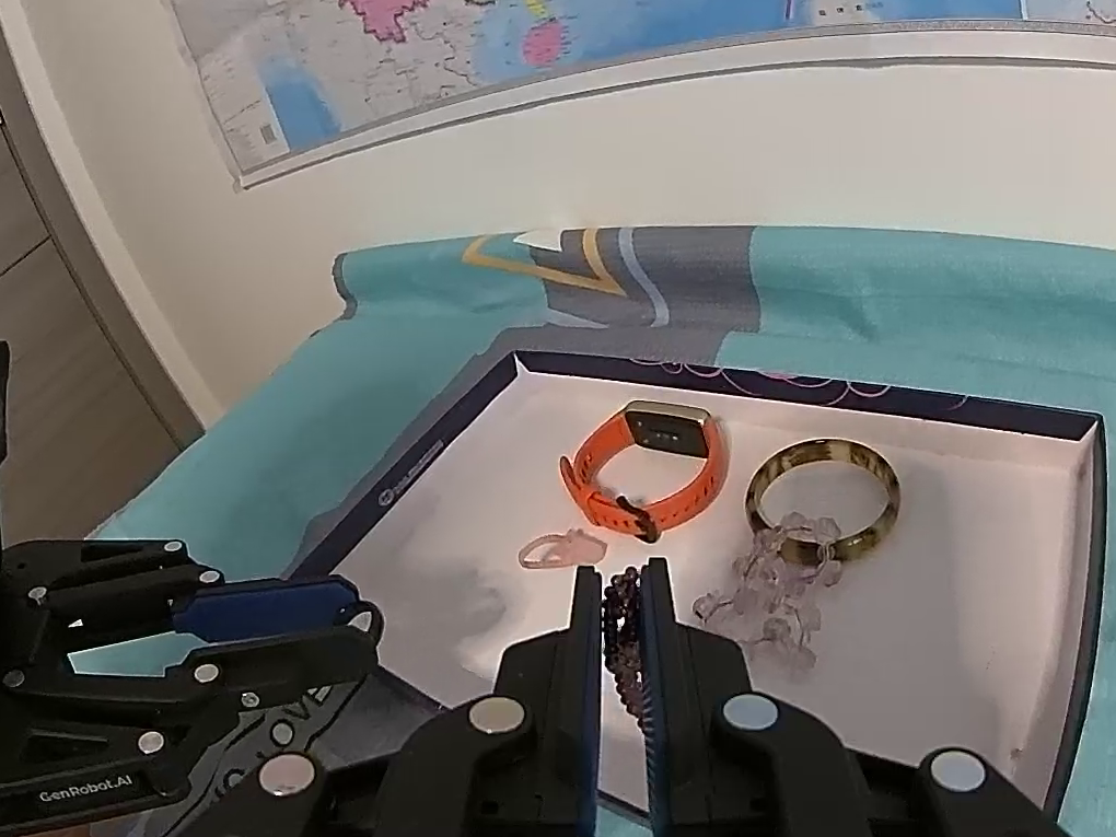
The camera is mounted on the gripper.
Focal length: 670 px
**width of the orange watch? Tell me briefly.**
The true width of the orange watch is 6.8 cm.

